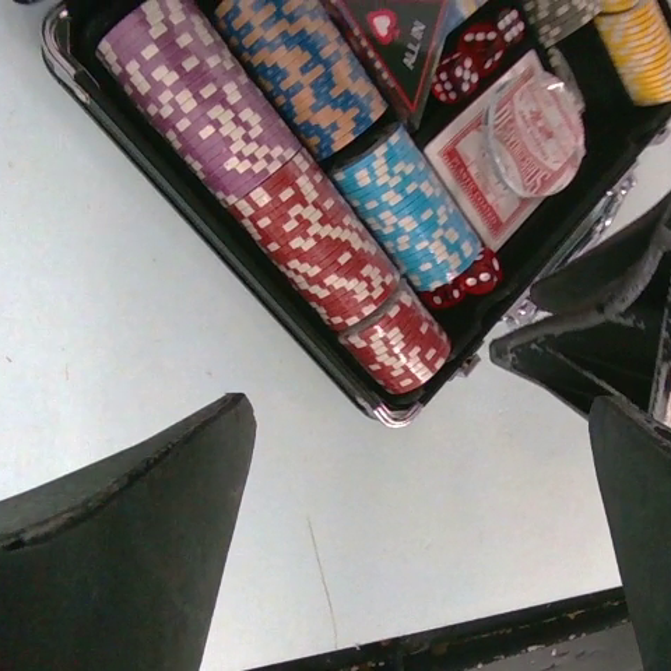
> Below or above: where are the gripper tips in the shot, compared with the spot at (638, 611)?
Above.
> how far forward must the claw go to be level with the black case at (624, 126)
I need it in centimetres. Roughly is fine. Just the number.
24
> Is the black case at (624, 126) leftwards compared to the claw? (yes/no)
No.
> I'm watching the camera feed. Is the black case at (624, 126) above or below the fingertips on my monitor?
Above.
